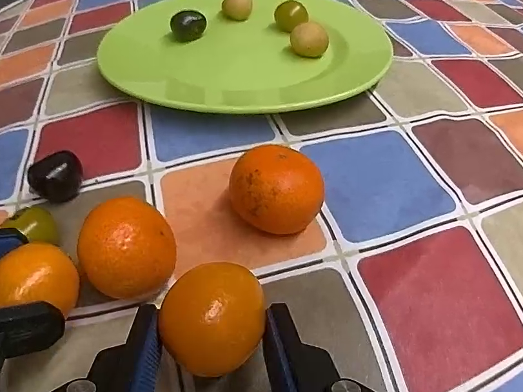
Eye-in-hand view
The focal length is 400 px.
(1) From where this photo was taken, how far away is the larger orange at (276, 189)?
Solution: 0.153 m, roughly.
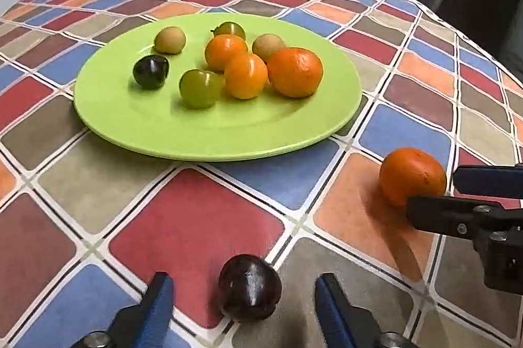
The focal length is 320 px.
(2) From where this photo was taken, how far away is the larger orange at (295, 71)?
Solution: 0.204 m, roughly.
